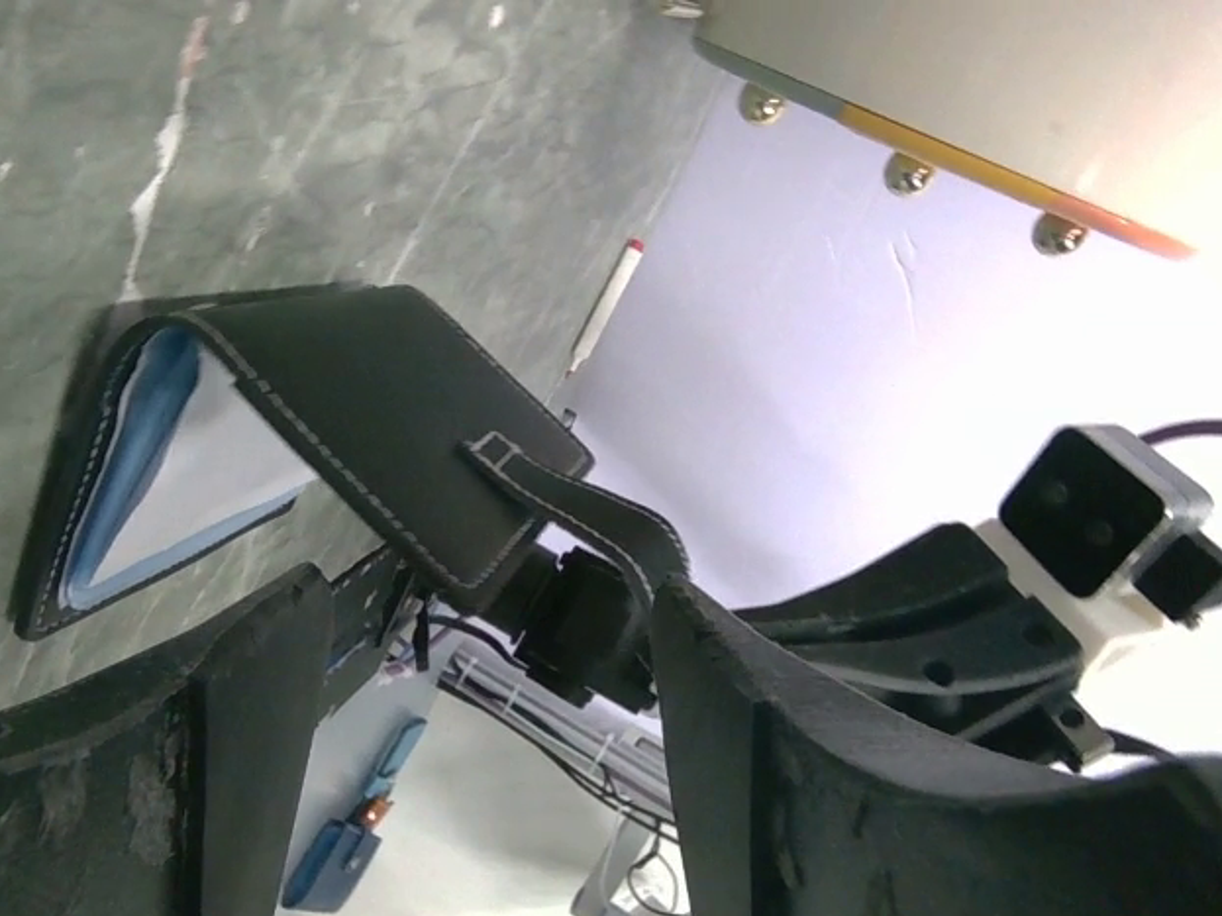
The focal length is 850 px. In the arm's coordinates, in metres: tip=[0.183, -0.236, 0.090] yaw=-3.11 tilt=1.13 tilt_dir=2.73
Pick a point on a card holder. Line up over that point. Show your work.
Card holder: at (246, 393)
Going straight down, the gripper lands at: (315, 482)
Gap right in the picture ~ 0.008 m (measured parallel to the ground, though from here the point appears left of the landing spot)
Gap up in the picture ~ 0.004 m
Picture right, in the arm's axes = (cos(yaw), sin(yaw)) = (cos(-3.11), sin(-3.11)) = (-1.000, -0.032)
Picture up, in the arm's axes = (-sin(yaw), cos(yaw)) = (0.032, -1.000)
Move = gap right * picture right + gap up * picture up = 0.008 * (-1.000, -0.032) + 0.004 * (0.032, -1.000) = (-0.008, -0.004) m
Target = tip + move = (0.183, -0.236) + (-0.008, -0.004) = (0.175, -0.240) m
Distance to move = sqrt((-0.008)**2 + (-0.004)**2) = 0.009 m
Lined up before the move (within 0.02 m)? 0.009 < 0.02, so yes
